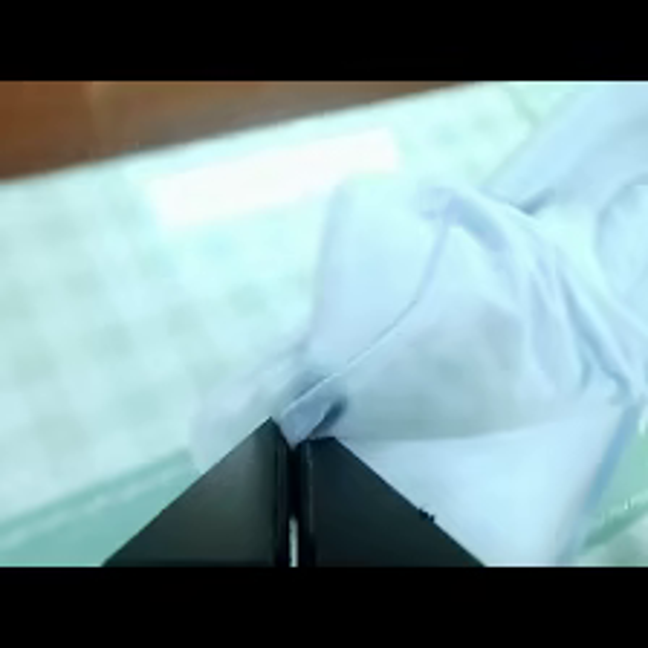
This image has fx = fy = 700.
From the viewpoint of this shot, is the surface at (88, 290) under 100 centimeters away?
Yes.
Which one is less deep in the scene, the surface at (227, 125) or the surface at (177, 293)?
surface at (177, 293)
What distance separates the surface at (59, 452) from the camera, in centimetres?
63.3
